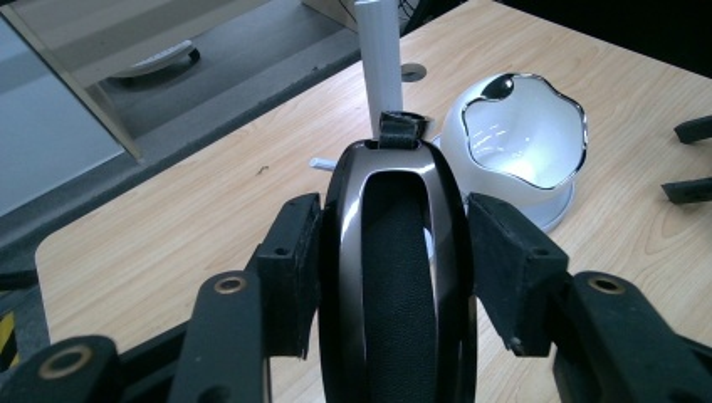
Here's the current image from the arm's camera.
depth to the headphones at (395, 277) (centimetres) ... 9.2
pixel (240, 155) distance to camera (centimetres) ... 49.3
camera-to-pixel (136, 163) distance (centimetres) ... 136.1
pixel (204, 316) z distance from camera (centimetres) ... 6.0
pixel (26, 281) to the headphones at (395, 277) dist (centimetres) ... 142.7
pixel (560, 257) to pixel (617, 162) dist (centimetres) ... 42.8
